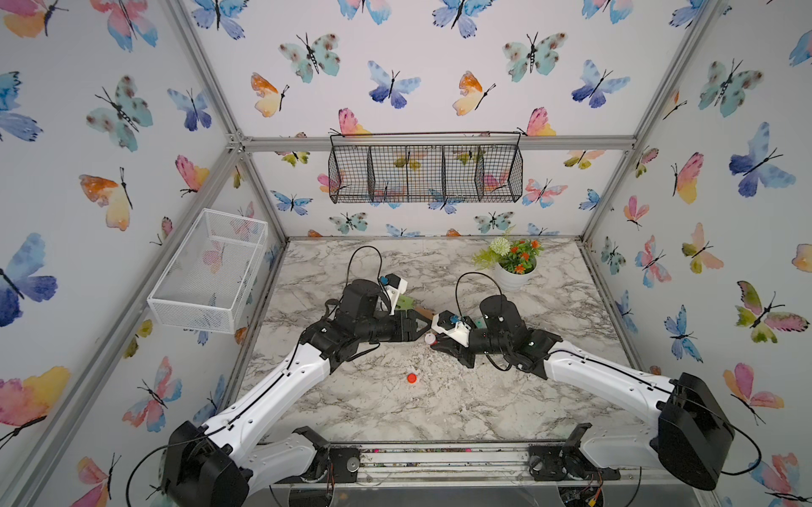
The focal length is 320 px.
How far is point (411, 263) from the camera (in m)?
1.161
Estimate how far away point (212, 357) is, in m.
0.723
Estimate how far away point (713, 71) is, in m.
0.726
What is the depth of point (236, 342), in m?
0.986
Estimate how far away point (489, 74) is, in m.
0.835
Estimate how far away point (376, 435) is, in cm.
80.3
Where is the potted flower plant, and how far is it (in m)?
(513, 261), 0.997 m
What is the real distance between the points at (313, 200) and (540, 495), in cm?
108.8
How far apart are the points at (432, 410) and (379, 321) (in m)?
0.350
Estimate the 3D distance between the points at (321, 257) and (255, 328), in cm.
32.4
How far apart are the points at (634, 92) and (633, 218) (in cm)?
36.1
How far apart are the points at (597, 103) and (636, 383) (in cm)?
77.8
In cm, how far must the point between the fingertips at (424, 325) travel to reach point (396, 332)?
10.3
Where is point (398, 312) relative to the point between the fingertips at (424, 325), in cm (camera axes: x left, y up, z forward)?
5.6, 4.1, -8.7
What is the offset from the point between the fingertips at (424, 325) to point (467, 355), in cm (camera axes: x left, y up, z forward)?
-9.1, -5.6, -5.3
